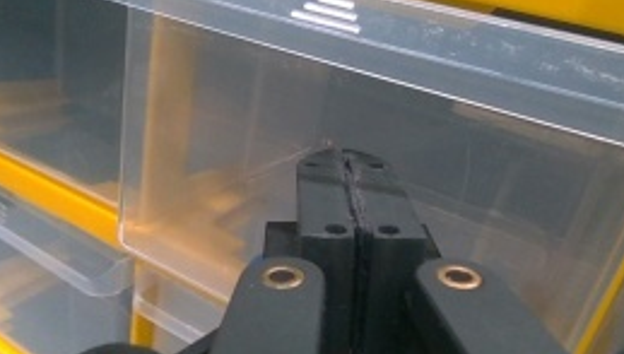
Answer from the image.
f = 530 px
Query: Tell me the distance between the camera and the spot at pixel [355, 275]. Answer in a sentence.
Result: The camera is 8.8 cm from the spot at pixel [355, 275].
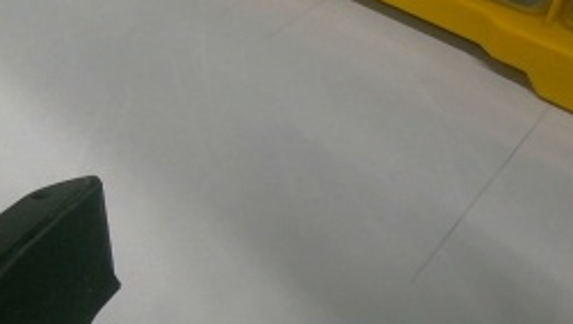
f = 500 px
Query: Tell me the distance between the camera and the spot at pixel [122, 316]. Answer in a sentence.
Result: The camera is 14.5 cm from the spot at pixel [122, 316].
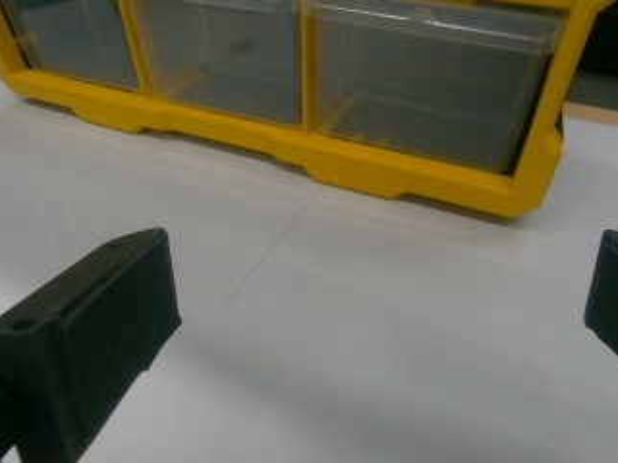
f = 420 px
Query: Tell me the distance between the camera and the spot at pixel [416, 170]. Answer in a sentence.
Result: The camera is 22.3 cm from the spot at pixel [416, 170].
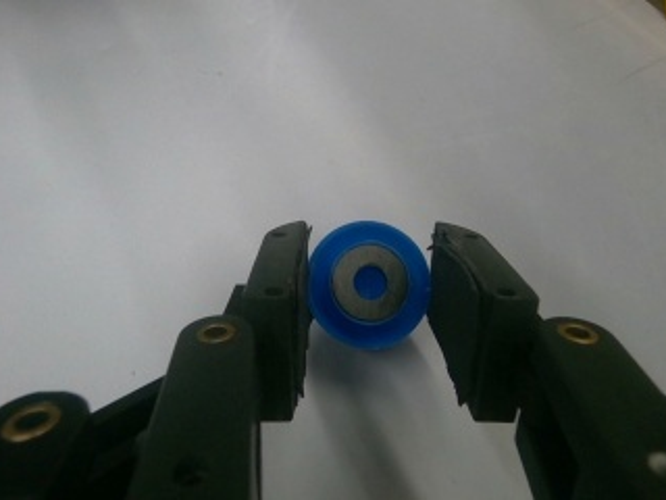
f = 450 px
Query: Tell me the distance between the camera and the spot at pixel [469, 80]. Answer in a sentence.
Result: The camera is 16.5 cm from the spot at pixel [469, 80].
